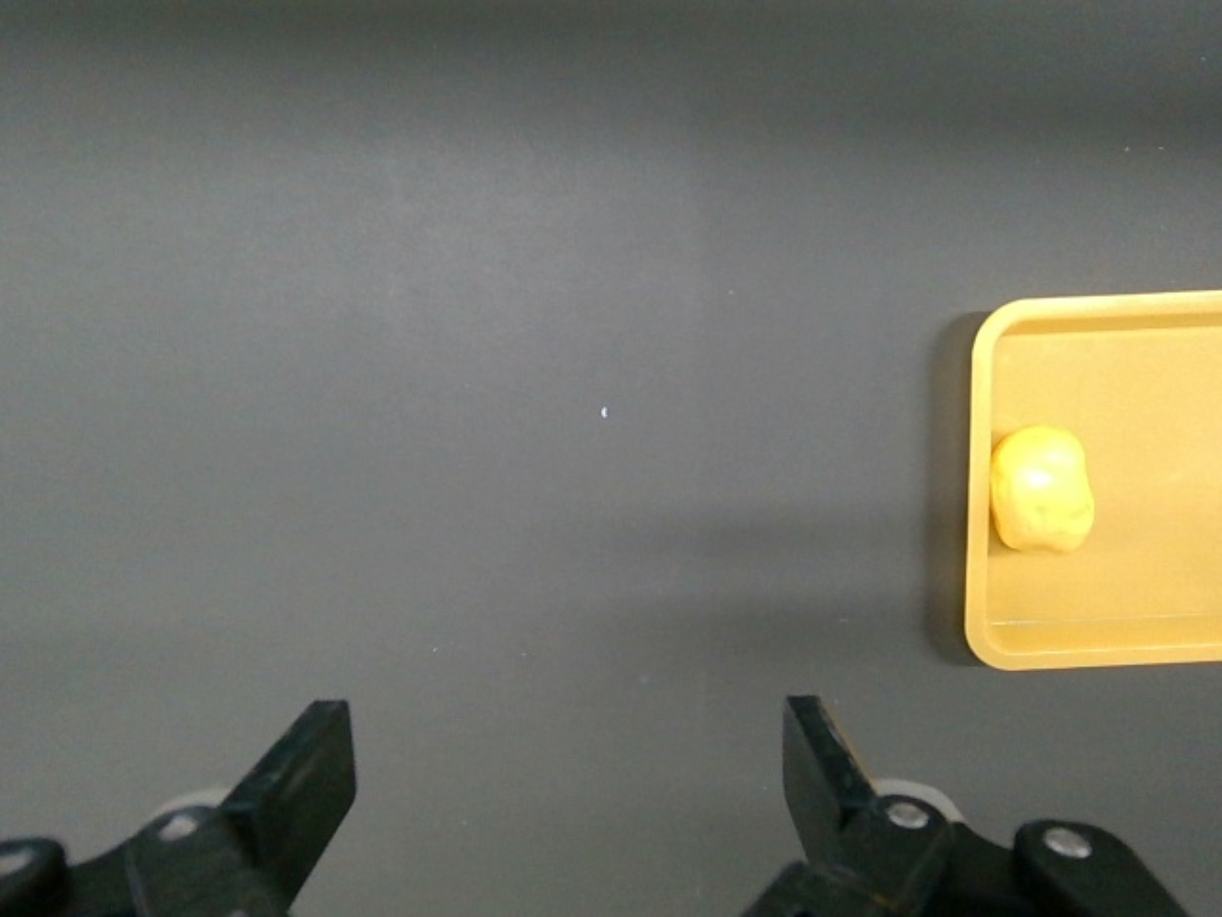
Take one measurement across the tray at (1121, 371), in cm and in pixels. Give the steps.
True size ≈ 26.5 cm
Edge pixels: (1094, 297), (1094, 665)
Apparent size = 665 − 297 = 368 px
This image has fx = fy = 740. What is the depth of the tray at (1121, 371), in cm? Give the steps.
Distance from the camera = focal length × true size ÷ apparent size = 740 × 26.5 ÷ 368 = 53.3 cm
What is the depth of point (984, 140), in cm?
50.6
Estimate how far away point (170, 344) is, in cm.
52.4
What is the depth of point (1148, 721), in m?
0.570
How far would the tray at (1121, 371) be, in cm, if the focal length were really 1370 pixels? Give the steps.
Distance from the camera = focal length × true size ÷ apparent size = 1370 × 26.5 ÷ 368 = 98.7 cm
